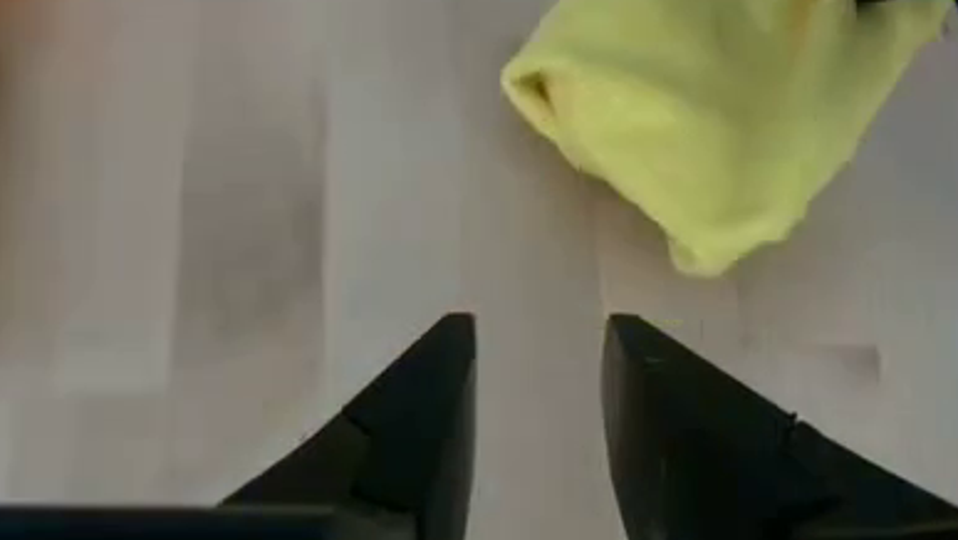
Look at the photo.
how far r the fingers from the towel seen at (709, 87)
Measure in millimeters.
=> 165 mm
